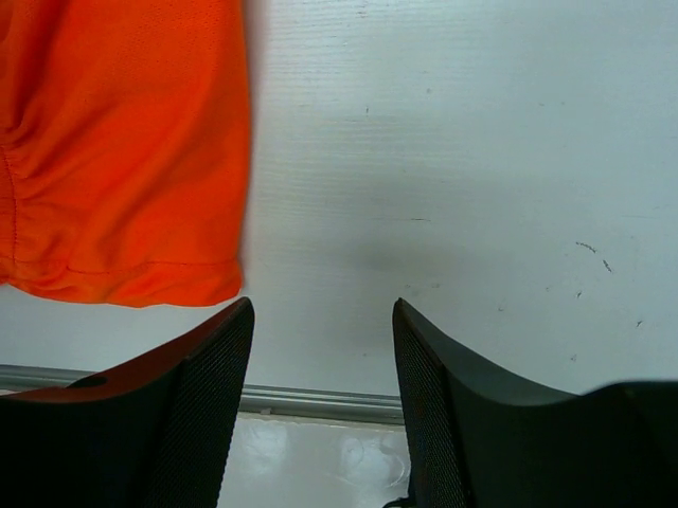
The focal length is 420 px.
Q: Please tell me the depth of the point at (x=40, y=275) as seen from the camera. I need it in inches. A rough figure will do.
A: The depth is 12in.
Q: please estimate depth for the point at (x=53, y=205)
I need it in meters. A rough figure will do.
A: Depth: 0.28m.
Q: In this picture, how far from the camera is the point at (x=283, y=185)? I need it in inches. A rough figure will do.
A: It's 11in away.
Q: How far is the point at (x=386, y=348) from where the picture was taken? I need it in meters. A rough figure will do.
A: I'd estimate 0.33m.
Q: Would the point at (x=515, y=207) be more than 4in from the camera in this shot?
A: Yes
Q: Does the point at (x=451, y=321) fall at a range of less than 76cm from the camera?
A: Yes
